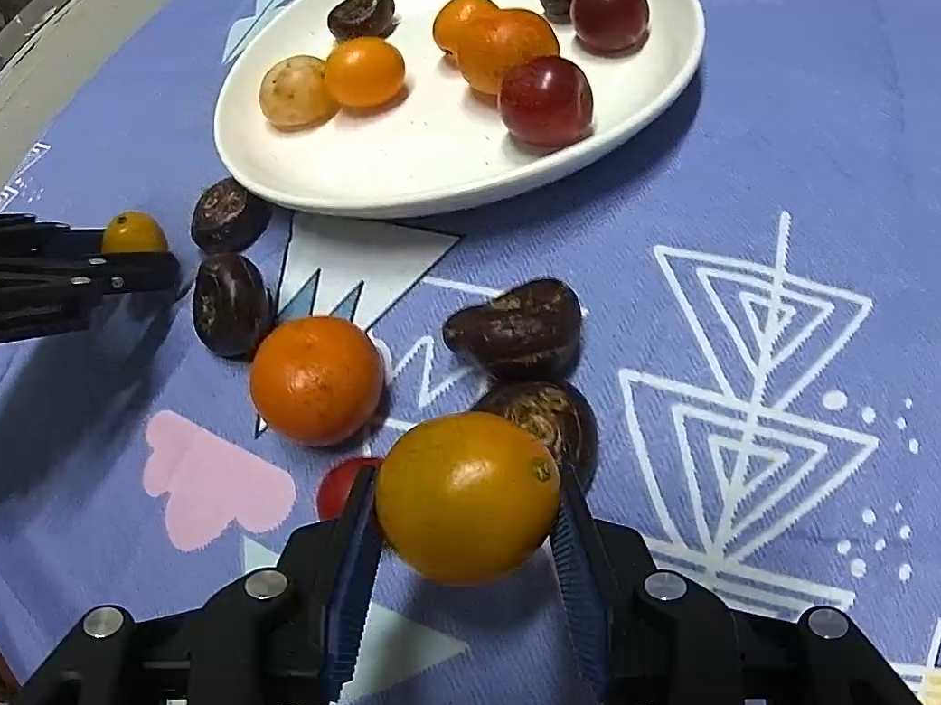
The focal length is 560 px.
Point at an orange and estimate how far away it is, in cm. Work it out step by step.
Position in the image: (316, 374)
Endpoints: (316, 316), (316, 446)
Span in the image = 446 - 316 = 130 px
True span ~ 4.2 cm
Depth = focal length * true span / span in the image = 560 * 4.2 / 130 = 18.1 cm
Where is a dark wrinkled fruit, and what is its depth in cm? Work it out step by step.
Position in the image: (522, 333)
Endpoints: (442, 331), (580, 328)
Span in the image = sqrt((580 - 442)**2 + (331 - 328)**2) = 138 px
True span ~ 4.3 cm
Depth = focal length * true span / span in the image = 560 * 4.3 / 138 = 17.4 cm
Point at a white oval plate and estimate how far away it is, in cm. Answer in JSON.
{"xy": [442, 150], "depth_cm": 23.9}
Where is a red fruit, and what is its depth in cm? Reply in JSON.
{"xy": [547, 106], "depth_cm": 19.8}
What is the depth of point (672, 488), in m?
0.158
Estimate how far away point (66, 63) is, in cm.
96.1
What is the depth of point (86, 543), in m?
0.195
